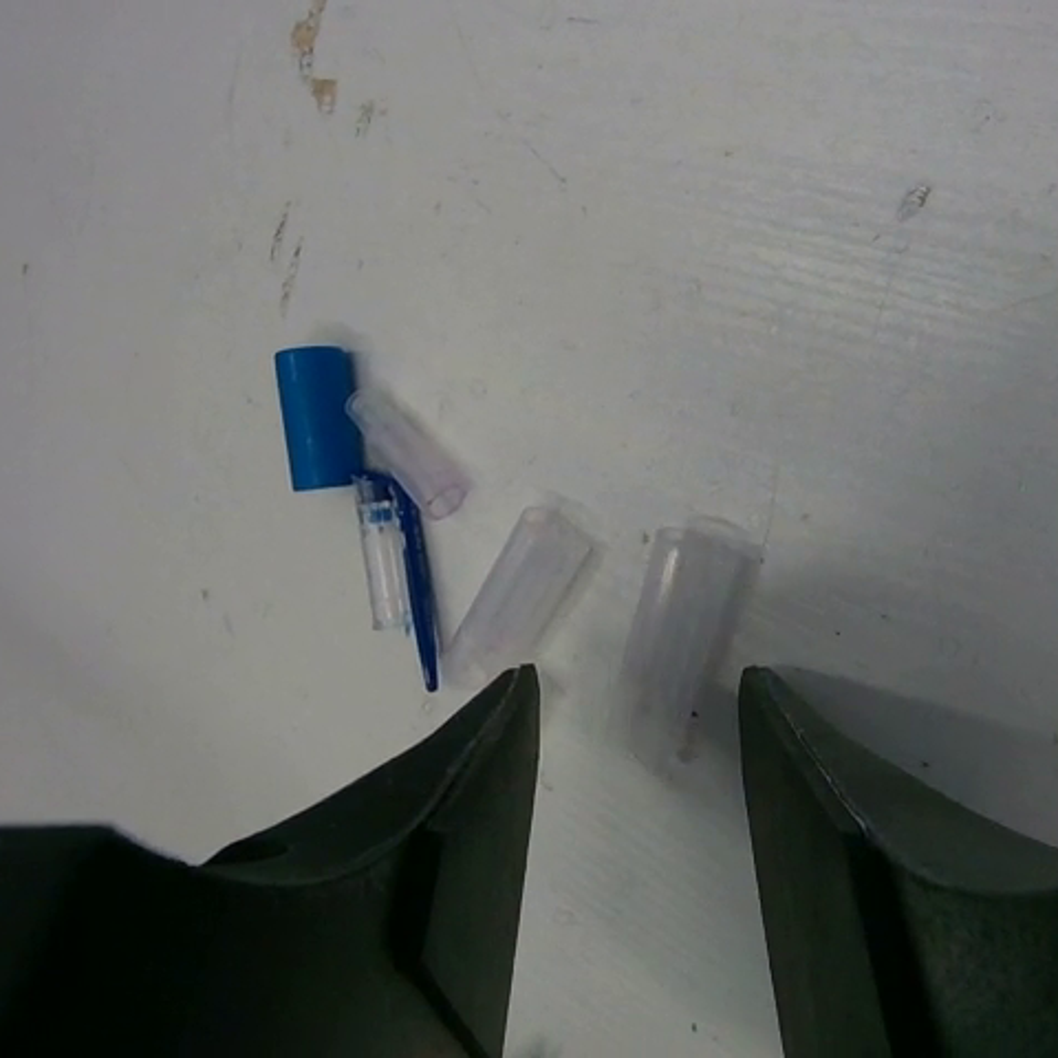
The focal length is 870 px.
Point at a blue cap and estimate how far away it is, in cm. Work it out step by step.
Pixel: (322, 439)
Opposite edges: (312, 347), (327, 485)
Span in pixels = sqrt((327 - 312)^2 + (485 - 347)^2) = 139 px
Real span: about 3.0 cm
Distance = focal length * real span / span in pixels = 870 * 3.0 / 139 = 18.8 cm
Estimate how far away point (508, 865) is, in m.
0.117
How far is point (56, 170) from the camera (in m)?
0.247
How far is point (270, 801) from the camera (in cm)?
23.2
